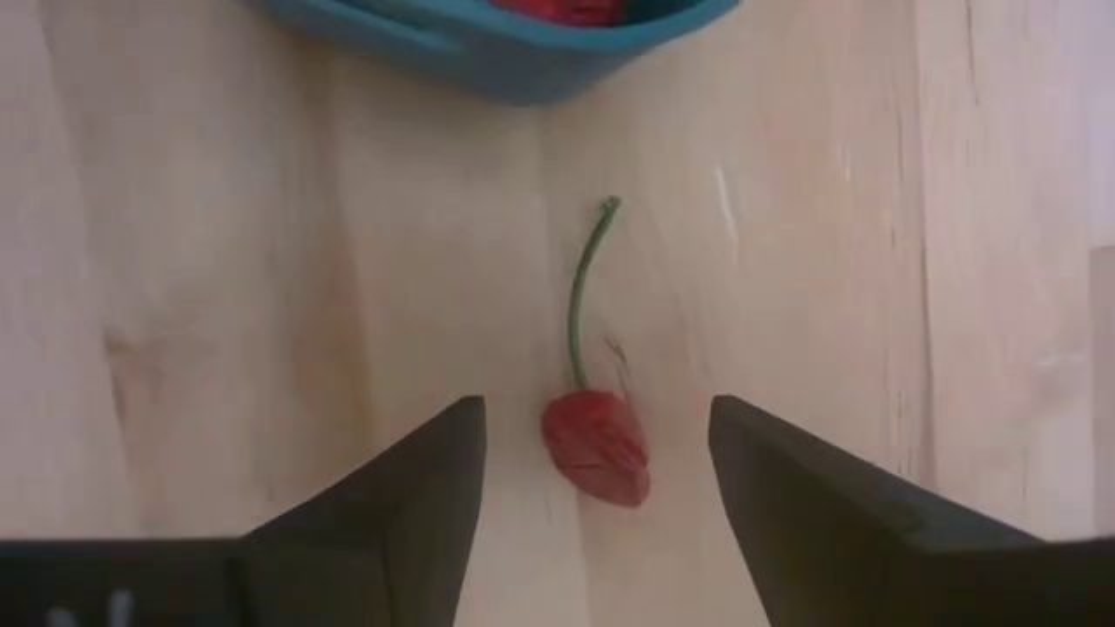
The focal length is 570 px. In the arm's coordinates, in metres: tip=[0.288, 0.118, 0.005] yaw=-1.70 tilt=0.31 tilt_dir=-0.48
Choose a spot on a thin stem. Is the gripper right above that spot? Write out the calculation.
Thin stem: pixel (610, 206)
Where the gripper would land: (593, 394)
Gap right in the image ≈ 0.005 m
Gap up in the image ≈ 0.042 m
Image right, in the arm's axes = (cos(yaw), sin(yaw)) = (cos(-1.70), sin(-1.70)) = (-0.129, -0.992)
Image up, in the arm's axes = (-sin(yaw), cos(yaw)) = (0.992, -0.129)
Move = gap right · image right + gap up · image up = 0.005 · (-0.129, -0.992) + 0.042 · (0.992, -0.129) = (0.041, -0.010) m
New position = tip + move = (0.288, 0.118) + (0.041, -0.010) = (0.329, 0.108) m
Distance to move = √(0.041² + (-0.010)²) = 0.042 m
Lined up (within 0.02 m)? 0.042 ≥ 0.02, so no
